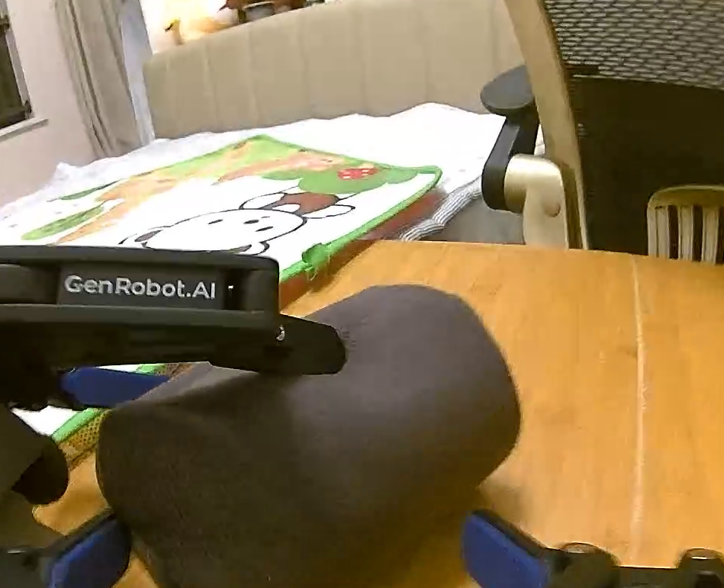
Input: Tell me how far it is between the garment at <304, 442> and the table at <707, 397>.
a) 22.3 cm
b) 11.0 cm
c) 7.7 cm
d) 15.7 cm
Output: a
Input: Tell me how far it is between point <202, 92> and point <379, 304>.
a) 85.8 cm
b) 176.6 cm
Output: b
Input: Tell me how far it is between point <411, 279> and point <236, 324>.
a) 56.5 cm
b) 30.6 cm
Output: b
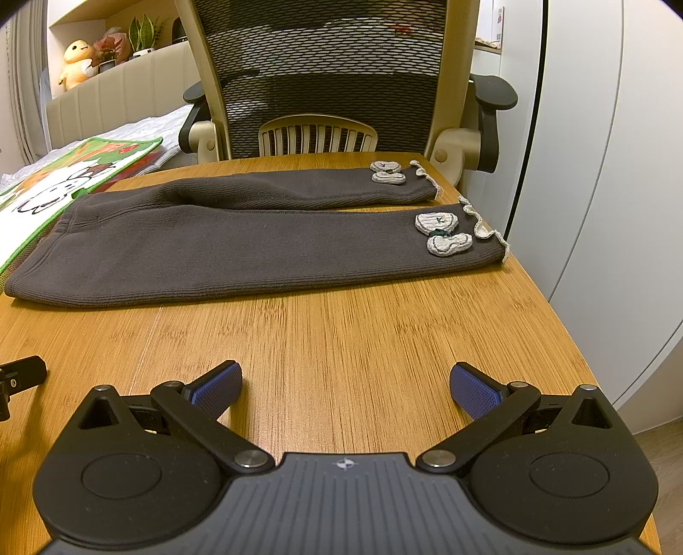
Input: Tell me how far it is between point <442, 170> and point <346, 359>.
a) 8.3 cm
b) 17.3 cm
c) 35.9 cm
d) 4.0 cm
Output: c
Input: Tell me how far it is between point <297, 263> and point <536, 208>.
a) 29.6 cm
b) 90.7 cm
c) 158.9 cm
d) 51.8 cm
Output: b
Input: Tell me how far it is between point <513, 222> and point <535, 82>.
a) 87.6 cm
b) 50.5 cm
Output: b
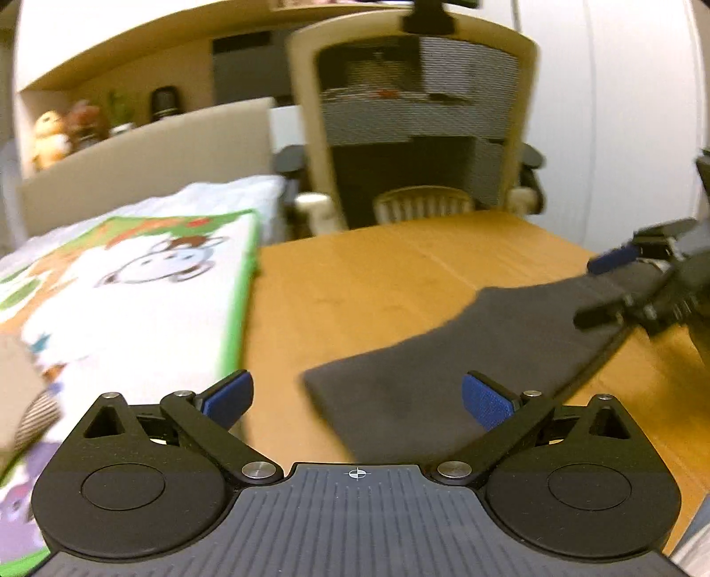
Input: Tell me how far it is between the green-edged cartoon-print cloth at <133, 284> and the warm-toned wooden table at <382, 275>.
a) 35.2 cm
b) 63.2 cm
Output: a
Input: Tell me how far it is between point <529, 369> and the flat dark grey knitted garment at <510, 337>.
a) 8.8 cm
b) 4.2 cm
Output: b
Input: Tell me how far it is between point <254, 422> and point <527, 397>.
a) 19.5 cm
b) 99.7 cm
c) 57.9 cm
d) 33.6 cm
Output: a
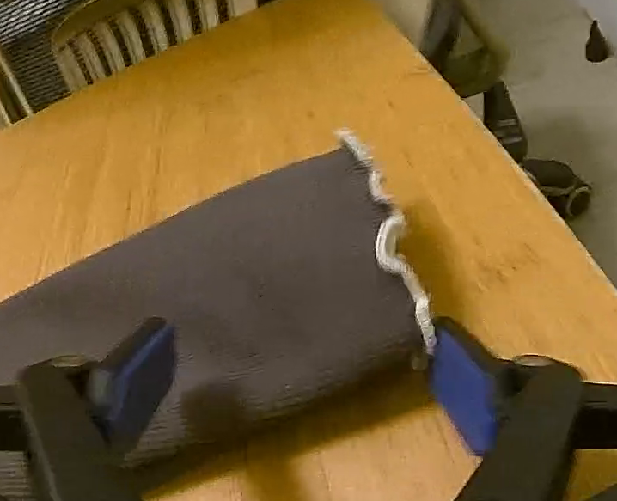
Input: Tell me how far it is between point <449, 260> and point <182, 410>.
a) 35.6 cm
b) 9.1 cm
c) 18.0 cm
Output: b
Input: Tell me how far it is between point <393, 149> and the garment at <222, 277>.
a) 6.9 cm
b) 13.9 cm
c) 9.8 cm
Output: c
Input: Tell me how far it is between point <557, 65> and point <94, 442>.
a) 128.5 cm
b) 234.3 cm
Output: a
